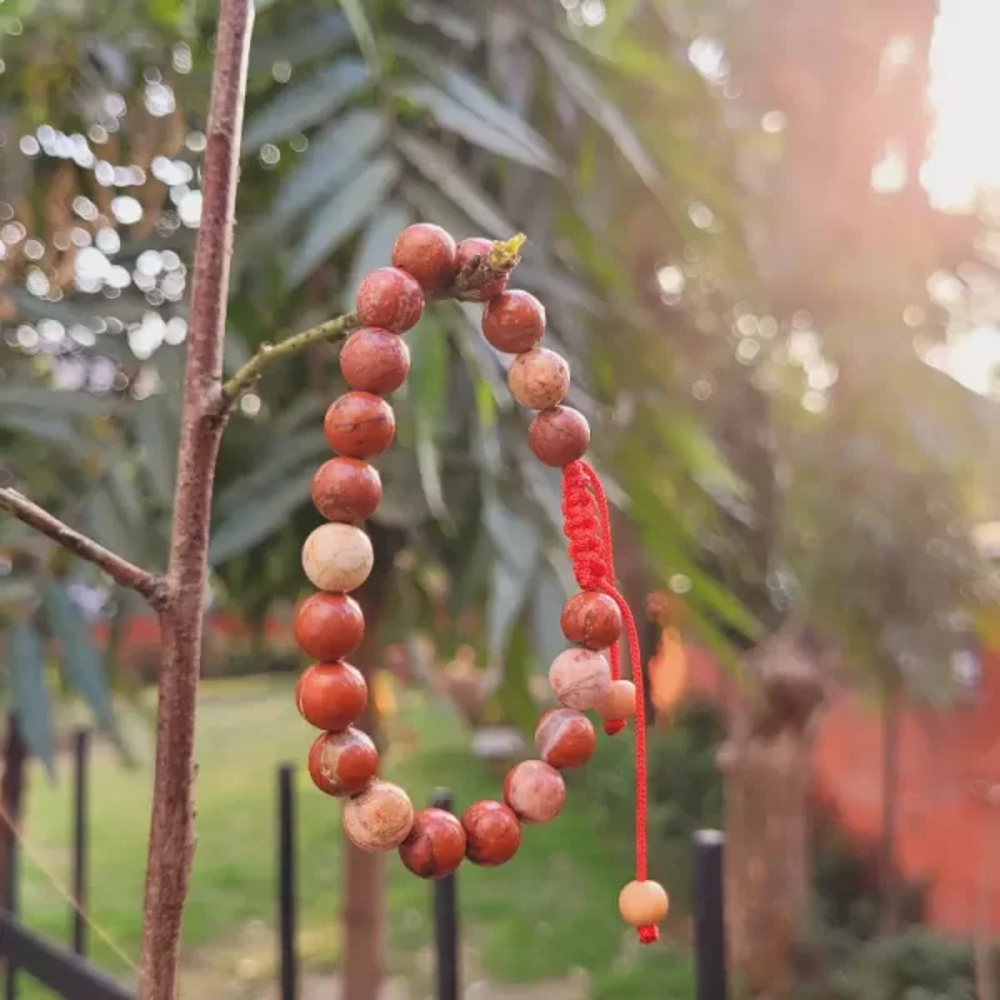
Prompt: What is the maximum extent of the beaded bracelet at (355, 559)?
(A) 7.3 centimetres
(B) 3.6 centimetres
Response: A

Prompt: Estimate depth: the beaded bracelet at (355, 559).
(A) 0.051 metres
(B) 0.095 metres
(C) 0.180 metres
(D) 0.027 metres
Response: C

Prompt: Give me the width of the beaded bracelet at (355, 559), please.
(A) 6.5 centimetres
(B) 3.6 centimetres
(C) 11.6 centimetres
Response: B

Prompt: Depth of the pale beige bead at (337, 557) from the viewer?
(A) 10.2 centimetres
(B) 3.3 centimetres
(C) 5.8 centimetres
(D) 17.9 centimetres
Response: D

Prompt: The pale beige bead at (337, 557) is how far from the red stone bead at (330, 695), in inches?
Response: 0.6 inches

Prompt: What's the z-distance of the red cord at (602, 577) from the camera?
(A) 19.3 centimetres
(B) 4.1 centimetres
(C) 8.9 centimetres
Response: A

